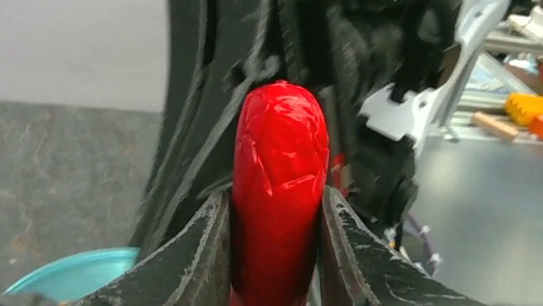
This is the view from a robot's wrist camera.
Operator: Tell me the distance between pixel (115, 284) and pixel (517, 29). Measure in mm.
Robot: Estimated: 1443 mm.
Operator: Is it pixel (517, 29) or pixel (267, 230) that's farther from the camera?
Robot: My answer is pixel (517, 29).
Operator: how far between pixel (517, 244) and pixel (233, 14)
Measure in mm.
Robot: 551 mm
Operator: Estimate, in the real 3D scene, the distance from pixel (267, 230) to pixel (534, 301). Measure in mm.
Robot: That's roughly 518 mm.
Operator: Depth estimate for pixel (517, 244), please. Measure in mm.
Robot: Roughly 615 mm.
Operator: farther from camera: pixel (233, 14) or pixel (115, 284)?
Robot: It's pixel (233, 14).
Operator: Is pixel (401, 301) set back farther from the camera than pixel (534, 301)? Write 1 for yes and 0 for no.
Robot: 0
